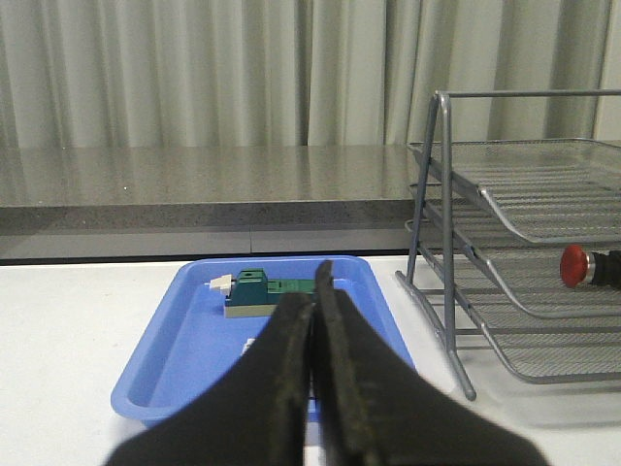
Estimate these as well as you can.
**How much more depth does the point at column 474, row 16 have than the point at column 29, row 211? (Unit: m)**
~0.57 m.

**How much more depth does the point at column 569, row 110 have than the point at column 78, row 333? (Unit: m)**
~0.81 m.

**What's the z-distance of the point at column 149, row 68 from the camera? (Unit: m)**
~1.31 m.

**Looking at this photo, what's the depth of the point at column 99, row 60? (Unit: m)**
~1.30 m.

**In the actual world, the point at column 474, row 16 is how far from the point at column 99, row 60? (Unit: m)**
~1.02 m.

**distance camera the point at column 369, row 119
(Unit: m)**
~1.34 m.

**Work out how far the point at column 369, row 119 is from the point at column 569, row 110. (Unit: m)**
~0.57 m.

